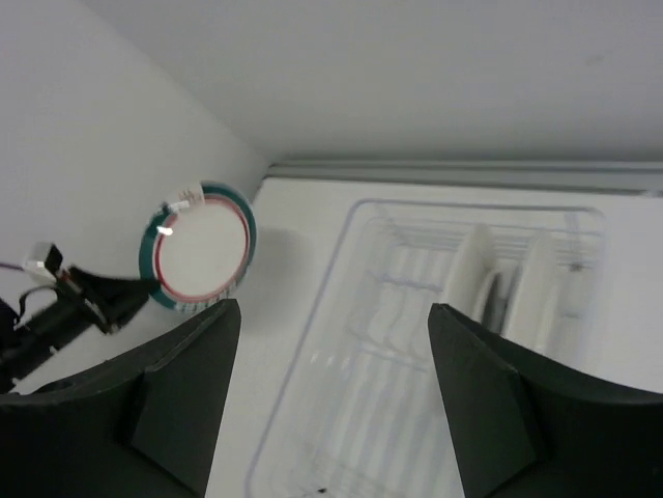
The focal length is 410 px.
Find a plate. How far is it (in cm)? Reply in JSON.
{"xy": [199, 241], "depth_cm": 61.5}
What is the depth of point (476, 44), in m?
0.47
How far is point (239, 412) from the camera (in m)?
0.68
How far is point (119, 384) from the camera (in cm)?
7.4
